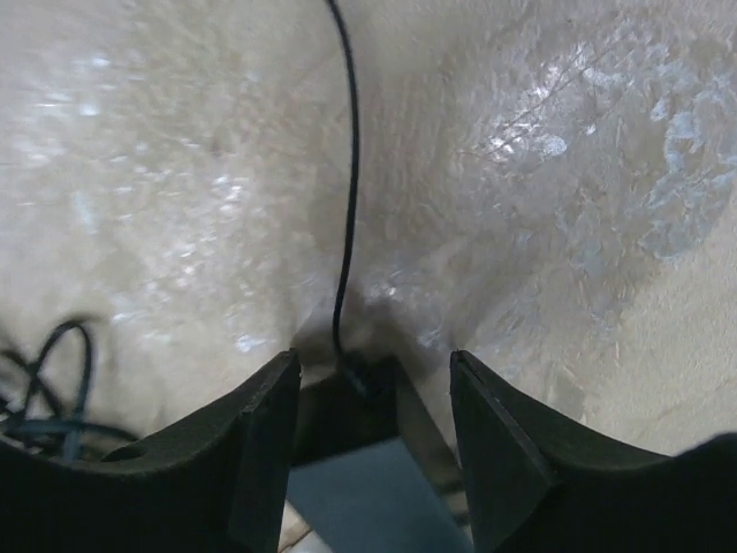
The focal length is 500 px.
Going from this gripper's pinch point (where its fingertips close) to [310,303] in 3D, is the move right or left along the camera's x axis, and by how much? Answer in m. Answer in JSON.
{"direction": "left", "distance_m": 0.019}

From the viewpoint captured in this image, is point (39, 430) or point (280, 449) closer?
point (280, 449)

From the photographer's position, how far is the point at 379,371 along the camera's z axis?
0.151 metres

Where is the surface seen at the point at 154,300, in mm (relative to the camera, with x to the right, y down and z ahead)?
(-60, 7, 141)

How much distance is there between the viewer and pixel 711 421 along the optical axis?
174 millimetres

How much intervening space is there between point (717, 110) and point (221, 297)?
0.445 ft

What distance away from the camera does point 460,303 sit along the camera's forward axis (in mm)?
144

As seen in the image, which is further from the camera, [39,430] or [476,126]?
[39,430]

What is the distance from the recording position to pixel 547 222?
0.432 ft

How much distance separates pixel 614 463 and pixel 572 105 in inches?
3.30

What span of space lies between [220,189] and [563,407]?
13.0 centimetres

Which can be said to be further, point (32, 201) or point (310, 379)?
point (310, 379)

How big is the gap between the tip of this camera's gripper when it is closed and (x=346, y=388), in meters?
0.011

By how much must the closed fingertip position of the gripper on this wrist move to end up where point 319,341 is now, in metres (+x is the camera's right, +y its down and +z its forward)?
(-0.017, -0.009, 0.002)

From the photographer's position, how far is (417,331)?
14.9cm

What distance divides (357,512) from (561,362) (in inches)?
3.06

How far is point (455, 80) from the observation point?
0.370 ft

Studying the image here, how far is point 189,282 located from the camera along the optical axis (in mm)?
138

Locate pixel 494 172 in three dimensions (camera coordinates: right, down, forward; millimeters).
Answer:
(31, -26, 124)

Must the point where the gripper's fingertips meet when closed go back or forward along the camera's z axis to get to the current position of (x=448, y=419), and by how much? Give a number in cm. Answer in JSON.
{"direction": "forward", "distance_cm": 2.1}

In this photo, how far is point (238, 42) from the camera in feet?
0.354

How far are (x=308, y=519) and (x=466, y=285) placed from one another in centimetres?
8.1

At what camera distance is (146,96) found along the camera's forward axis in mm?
113

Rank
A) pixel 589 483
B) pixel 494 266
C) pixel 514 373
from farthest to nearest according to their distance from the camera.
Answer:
pixel 514 373 → pixel 494 266 → pixel 589 483

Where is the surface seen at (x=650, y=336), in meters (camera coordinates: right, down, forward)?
(0.088, 0.019, 0.153)

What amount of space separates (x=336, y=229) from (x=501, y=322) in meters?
0.057

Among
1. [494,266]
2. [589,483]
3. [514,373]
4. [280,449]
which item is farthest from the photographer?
[514,373]
